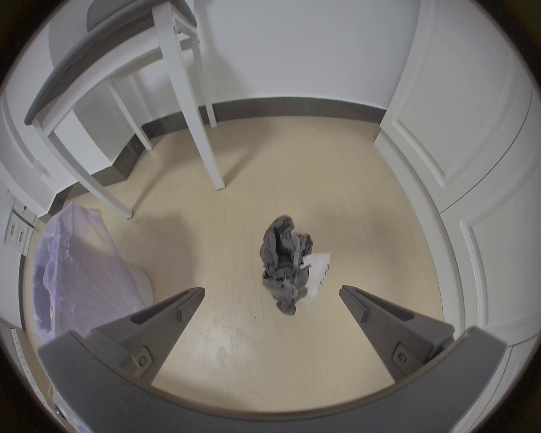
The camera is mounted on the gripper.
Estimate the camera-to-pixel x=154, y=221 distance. 357 mm
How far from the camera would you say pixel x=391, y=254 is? 306 mm
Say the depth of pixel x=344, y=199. 382 mm
